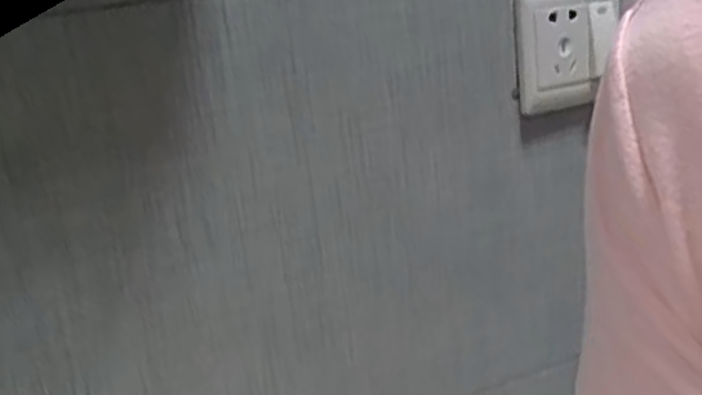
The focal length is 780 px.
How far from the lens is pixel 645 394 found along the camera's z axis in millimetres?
273

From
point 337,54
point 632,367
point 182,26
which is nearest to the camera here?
point 632,367

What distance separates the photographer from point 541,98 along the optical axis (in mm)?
525

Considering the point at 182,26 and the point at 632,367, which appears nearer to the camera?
the point at 632,367

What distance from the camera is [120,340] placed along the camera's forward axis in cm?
44.0

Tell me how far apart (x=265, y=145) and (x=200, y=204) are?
0.050 metres

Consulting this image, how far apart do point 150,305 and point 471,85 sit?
0.794 feet

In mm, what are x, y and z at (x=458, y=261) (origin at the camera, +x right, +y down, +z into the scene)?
(73, 43, 531)

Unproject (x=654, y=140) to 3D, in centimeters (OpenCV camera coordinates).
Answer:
(9.0, -1.7, 23.0)

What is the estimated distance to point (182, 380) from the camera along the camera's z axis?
1.508 ft

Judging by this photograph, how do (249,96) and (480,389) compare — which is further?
(480,389)

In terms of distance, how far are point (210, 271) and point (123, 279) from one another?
0.049 metres

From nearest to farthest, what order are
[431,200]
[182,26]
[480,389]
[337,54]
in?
[182,26]
[337,54]
[431,200]
[480,389]

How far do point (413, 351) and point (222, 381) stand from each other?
13.4 cm

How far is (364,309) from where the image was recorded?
50.5 cm

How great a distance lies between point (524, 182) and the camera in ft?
1.771

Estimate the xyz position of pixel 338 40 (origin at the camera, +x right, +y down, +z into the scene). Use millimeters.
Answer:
(-7, -93, 461)

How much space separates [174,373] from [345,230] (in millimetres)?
131

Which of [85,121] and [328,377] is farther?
[328,377]

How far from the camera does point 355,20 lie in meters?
0.466

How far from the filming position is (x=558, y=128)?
1.779 feet

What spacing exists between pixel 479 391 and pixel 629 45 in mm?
371

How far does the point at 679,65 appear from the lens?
0.224 metres
